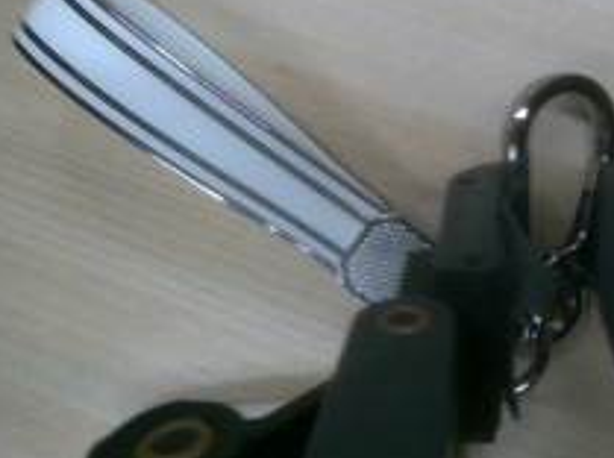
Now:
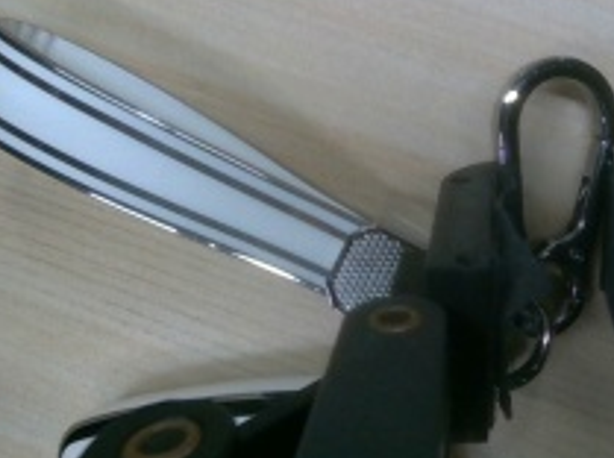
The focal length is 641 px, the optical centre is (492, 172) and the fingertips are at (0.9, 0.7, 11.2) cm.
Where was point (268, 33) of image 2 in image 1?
[346, 18]
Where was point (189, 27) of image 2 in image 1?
[267, 11]
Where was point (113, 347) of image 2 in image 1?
[186, 327]
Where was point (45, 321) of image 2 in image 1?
[121, 299]
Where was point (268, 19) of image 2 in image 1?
[347, 4]
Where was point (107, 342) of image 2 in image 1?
[181, 323]
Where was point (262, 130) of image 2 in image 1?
[310, 109]
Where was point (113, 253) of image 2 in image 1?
[187, 234]
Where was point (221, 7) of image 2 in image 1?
out of view
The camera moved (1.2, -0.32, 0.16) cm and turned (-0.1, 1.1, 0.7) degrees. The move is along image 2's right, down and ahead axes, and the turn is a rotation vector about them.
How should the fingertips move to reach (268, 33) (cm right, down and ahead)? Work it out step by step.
In image 1: (346, 18)
Lens distortion: small
Without the rotation = (346, 18) rotated by (0.1, -1.1, -0.7) degrees = (331, 18)
Disparity in x = 331 − 268 = 63 px
Pixels from centre = 331 − 492 = -161 px
Depth = (focal length × move right − pixels from centre × move ahead) ÷ disparity = (641 × 1.2 − (-161) × 0.16) ÷ 63 = (769.2 − (-25.76)) ÷ 63 = 794.96 ÷ 63 = 12.6 cm
Right of the camera = (x − centre x) × depth ÷ focal length = (268 − 492) × 12.6 ÷ 641 = -4.4 cm
Down from the camera = (y − centre y) × depth ÷ focal length = (33 − 172) × 12.6 ÷ 641 = -2.7 cm
Offset = (right, down, depth) − fingertips = (-4.4, -2.7, 12.6) − (0.9, 0.7, 11.2) = (-5.3, -3.4, 1.4) cm
Would closing now pinch that exact spot? no
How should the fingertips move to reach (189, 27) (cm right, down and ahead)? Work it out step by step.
In image 1: (267, 11)
Lens distortion: small
Without the rotation = (267, 11) rotated by (0.1, -1.1, -0.7) degrees = (251, 12)
Disparity in x = 251 − 189 = 62 px
Pixels from centre = 251 − 492 = -241 px
Depth = (focal length × move right − pixels from centre × move ahead) ÷ disparity = (641 × 1.2 − (-241) × 0.16) ÷ 62 = (769.2 − (-38.56)) ÷ 62 = 807.76 ÷ 62 = 13.0 cm
Right of the camera = (x − centre x) × depth ÷ focal length = (189 − 492) × 13.0 ÷ 641 = -6.1 cm
Down from the camera = (y − centre y) × depth ÷ focal length = (27 − 172) × 13.0 ÷ 641 = -2.9 cm
Offset = (right, down, depth) − fingertips = (-6.1, -2.9, 13.0) − (0.9, 0.7, 11.2) = (-7.0, -3.6, 1.8) cm
Would closing now pinch that exact spot? no
